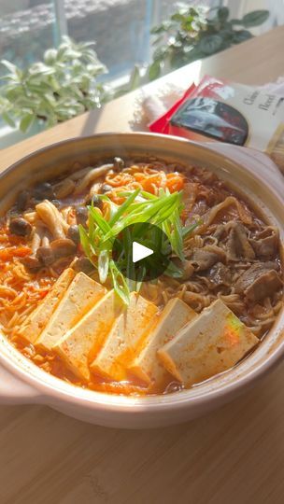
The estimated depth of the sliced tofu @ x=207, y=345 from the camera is 57.0 centimeters.
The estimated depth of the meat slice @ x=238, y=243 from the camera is 65.4 centimeters.
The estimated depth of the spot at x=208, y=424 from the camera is 58.8 centimeters.
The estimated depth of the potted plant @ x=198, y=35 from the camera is 111.9 centimeters.
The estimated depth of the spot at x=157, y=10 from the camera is 131.4 centimeters.
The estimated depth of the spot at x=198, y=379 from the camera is 56.4 centimeters.
